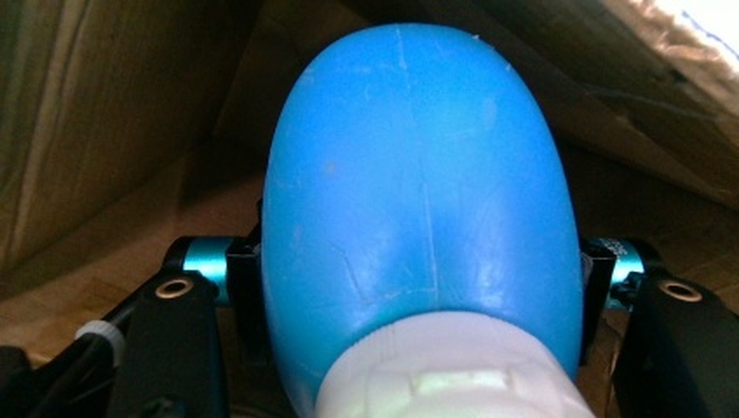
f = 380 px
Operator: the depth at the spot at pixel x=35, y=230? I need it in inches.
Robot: 3.0 inches, roughly.
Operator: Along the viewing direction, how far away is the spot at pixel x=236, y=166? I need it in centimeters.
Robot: Roughly 18.8 centimeters from the viewpoint.
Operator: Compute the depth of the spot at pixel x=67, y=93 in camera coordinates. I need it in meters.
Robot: About 0.067 meters from the camera.
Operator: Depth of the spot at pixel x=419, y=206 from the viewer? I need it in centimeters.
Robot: I'd say 6.6 centimeters.
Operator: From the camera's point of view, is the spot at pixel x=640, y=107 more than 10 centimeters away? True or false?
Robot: false
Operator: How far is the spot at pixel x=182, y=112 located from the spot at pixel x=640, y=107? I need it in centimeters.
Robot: About 14.0 centimeters, straight-line.
